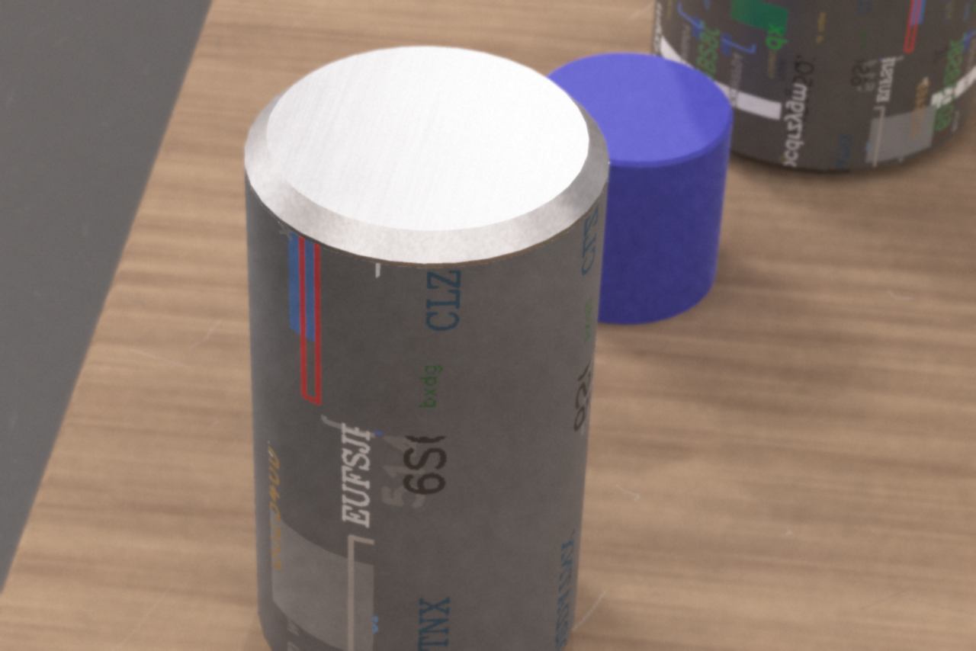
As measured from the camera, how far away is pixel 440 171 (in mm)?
460

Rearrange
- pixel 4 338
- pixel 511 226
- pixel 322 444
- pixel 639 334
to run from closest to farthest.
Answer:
pixel 511 226
pixel 322 444
pixel 639 334
pixel 4 338

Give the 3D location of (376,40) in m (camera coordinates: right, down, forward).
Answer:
(-0.031, -0.079, 0.717)

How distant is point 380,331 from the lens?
0.46 metres

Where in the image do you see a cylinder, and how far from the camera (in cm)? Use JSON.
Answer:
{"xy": [656, 180], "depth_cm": 59.6}

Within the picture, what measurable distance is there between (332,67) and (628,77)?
150 millimetres

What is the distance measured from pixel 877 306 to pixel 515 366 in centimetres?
19.0

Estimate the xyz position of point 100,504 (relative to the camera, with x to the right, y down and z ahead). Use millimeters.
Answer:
(-85, 39, 568)

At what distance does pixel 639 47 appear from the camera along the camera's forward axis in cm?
71.9

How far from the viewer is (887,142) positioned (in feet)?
2.18

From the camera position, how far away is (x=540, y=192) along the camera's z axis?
1.495 feet

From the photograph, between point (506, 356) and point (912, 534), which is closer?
point (506, 356)

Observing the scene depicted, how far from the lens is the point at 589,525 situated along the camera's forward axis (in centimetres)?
56.8

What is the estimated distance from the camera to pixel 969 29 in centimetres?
65.8

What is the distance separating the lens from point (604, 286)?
0.61 m

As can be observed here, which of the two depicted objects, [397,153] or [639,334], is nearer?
[397,153]

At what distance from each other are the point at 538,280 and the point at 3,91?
151.4 centimetres

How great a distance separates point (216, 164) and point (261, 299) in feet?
0.66
